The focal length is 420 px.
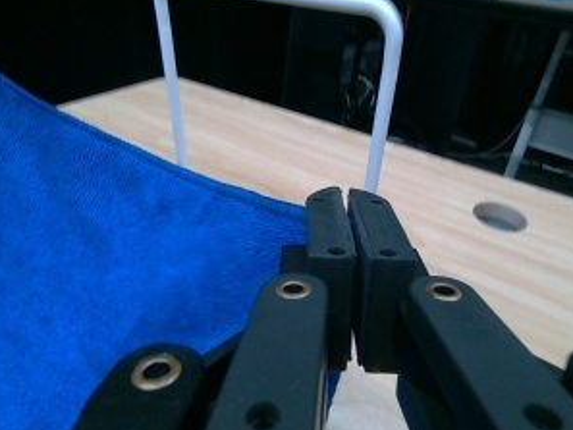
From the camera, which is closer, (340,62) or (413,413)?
(413,413)

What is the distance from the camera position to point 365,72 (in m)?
1.835

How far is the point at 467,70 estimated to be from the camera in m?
1.384

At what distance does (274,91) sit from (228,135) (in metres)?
1.384

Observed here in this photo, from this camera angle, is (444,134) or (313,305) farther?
(444,134)

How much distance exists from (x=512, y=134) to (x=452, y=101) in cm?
41.4

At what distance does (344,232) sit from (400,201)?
331 millimetres

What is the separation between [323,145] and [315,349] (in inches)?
18.11

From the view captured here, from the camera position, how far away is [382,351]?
81 mm

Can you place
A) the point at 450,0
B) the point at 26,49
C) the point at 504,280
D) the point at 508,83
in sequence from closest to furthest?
the point at 504,280
the point at 450,0
the point at 26,49
the point at 508,83

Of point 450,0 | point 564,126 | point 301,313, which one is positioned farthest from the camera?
point 564,126

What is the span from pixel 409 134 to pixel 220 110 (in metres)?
1.629

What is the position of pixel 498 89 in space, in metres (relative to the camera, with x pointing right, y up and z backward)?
(0.907, 0.536, -1.728)

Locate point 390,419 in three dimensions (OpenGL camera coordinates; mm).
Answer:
(56, -110, -224)

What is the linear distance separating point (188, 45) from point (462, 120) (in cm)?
124.0

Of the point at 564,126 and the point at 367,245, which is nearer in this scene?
the point at 367,245

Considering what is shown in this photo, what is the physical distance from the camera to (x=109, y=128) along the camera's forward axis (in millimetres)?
525

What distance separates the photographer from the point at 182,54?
144.8 centimetres

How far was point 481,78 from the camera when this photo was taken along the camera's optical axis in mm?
1750

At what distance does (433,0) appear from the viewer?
0.943 meters

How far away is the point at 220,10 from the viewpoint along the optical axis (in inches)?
57.45

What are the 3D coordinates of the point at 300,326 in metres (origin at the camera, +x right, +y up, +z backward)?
(0.002, -0.016, -0.062)

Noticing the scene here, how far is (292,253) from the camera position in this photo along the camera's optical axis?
9.5 cm
